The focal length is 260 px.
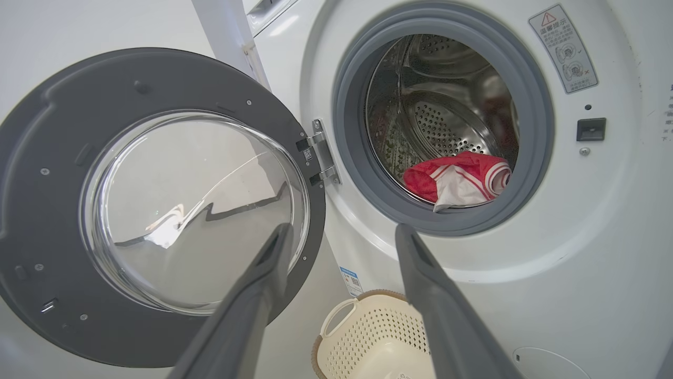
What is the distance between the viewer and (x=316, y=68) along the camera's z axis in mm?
415

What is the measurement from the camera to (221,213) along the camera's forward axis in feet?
1.298

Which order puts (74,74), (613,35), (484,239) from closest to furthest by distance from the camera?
(613,35)
(74,74)
(484,239)

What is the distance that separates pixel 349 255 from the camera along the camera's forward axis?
23.28 inches

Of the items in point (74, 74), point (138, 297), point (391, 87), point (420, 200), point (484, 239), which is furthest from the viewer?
point (391, 87)

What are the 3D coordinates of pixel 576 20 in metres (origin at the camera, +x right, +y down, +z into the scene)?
(0.197, -0.137, 0.196)

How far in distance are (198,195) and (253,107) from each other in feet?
0.515

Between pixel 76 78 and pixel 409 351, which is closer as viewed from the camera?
pixel 76 78

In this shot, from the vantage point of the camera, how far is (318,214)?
0.502 meters

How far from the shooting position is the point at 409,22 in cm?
27.9

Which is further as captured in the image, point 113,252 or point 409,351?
point 409,351

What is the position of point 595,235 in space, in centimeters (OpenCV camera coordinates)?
(26.1, 4.8, 24.5)

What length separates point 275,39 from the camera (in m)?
0.419

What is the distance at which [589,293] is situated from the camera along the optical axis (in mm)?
268

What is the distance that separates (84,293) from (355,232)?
41.5cm

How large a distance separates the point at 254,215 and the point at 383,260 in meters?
0.264

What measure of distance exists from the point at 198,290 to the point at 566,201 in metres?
0.473

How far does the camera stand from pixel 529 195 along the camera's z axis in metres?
0.290

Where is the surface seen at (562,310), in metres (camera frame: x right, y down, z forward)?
(0.276, 0.149, 0.298)

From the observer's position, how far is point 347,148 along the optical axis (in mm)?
456

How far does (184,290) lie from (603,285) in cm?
50.4

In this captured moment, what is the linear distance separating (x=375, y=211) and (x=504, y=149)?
1.076ft

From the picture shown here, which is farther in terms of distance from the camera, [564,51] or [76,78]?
[76,78]
